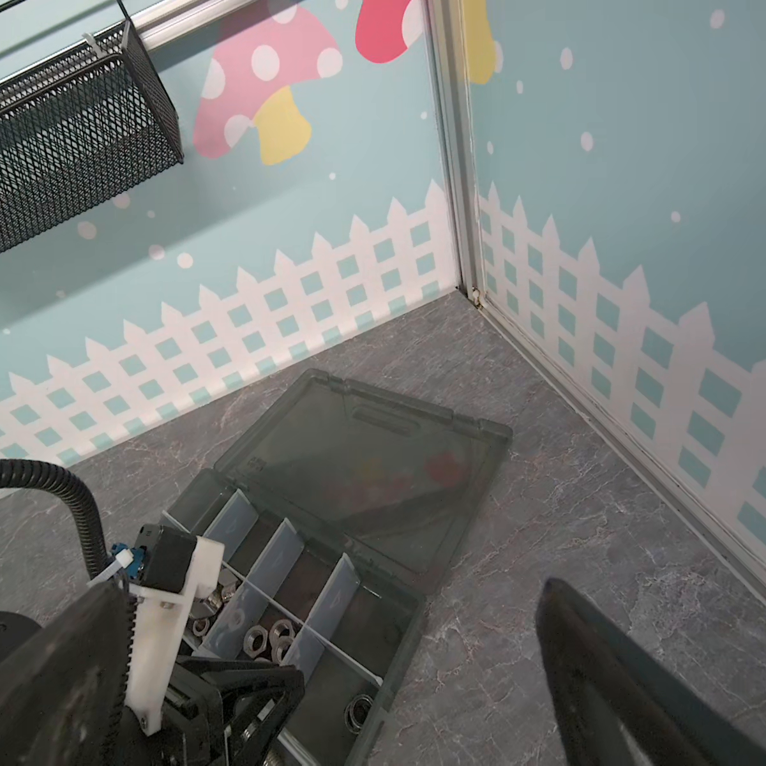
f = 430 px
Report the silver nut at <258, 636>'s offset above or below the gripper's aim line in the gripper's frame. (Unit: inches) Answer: Down 12.2 in.
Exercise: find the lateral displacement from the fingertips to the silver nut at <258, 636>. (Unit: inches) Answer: Left 2.6 in.
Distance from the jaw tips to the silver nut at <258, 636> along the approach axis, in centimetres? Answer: Around 19.6 cm.
